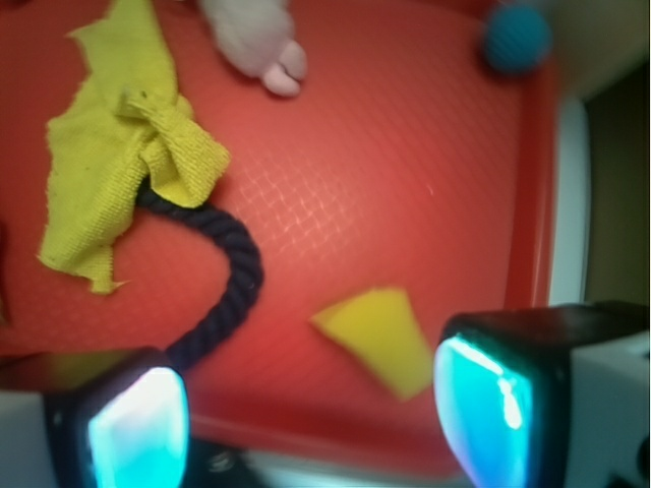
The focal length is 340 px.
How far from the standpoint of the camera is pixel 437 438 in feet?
0.60

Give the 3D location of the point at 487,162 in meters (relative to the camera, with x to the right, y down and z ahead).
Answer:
(0.110, -0.053, 0.202)

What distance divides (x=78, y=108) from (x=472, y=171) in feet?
0.74

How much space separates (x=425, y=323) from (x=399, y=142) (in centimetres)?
10.7

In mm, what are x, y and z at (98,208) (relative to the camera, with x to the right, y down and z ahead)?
(-102, -19, 158)

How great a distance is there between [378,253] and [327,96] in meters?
0.10

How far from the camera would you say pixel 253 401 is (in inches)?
7.04

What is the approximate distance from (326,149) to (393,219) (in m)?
0.06

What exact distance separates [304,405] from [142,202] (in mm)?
137

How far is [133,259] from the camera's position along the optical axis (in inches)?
7.10

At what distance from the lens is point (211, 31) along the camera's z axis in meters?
0.20

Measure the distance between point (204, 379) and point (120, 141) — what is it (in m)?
0.13

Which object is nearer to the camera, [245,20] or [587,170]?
[245,20]

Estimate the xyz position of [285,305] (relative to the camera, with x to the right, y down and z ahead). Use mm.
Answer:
(-13, 31, 185)

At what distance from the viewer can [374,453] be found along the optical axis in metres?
0.17

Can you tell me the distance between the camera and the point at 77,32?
0.18 m

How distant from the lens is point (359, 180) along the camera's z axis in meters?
0.19

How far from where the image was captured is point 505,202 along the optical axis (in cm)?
20.0

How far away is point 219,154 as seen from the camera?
0.524 feet
